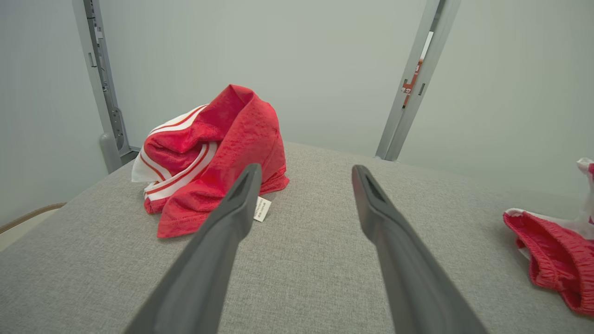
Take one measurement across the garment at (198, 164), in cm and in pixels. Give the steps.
True size ≈ 16.4 cm
Opposite edges: (144, 191), (278, 126)
Size in the image = sqrt((278 - 144)^2 + (191 - 126)^2) = 149 px
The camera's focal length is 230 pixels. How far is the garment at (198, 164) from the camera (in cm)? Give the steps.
Depth = focal length * true size / size in the image = 230 * 16.4 / 149 = 25.3 cm
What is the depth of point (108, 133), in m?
0.643
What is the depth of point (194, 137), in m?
0.254
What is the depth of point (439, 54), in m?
0.616
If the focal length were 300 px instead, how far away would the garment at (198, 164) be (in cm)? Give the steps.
Depth = focal length * true size / size in the image = 300 * 16.4 / 149 = 33.0 cm
